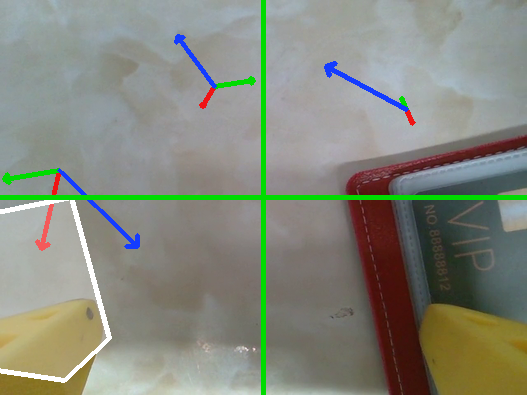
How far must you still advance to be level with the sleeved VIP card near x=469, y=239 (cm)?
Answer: 0.9 cm
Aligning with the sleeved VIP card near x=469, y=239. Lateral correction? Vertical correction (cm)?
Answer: right by 6.0 cm; up by 2.1 cm
